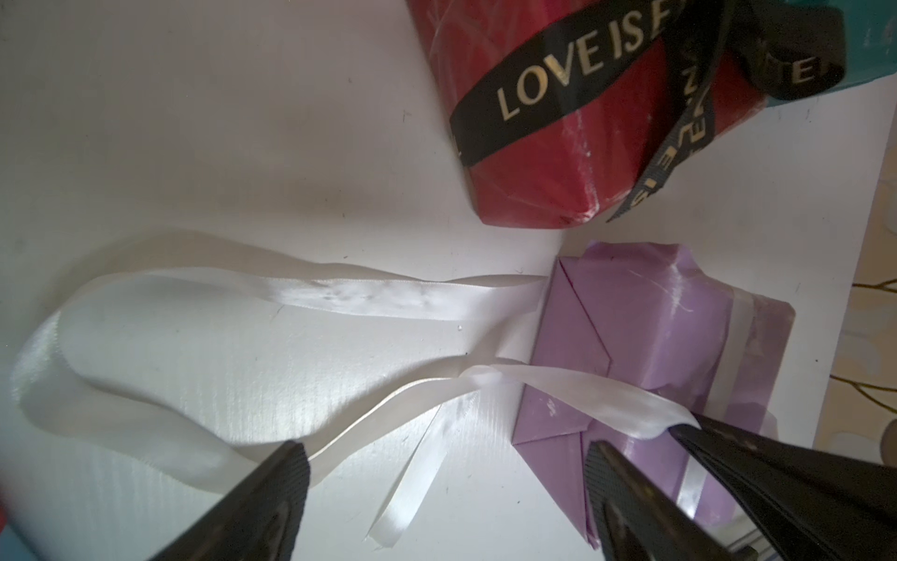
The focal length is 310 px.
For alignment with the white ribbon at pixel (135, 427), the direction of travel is left.
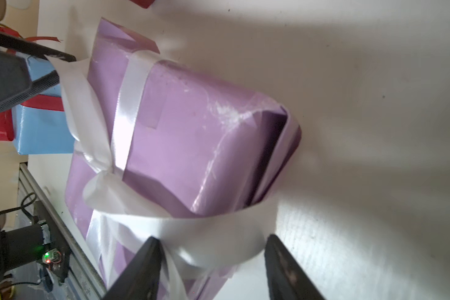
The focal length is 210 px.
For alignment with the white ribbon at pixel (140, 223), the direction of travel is left.
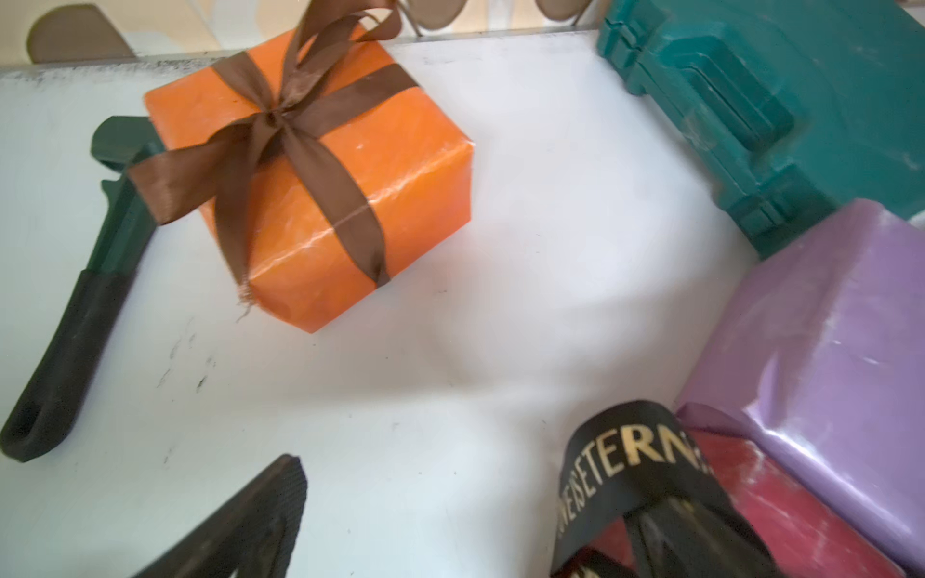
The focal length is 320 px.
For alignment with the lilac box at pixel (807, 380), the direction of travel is right.
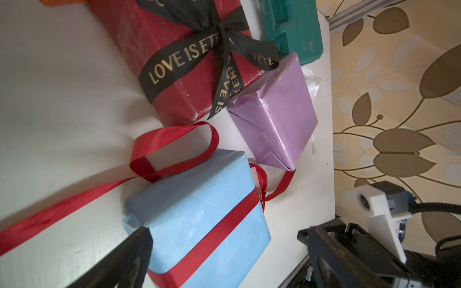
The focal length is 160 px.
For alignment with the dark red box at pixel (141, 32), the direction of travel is left.
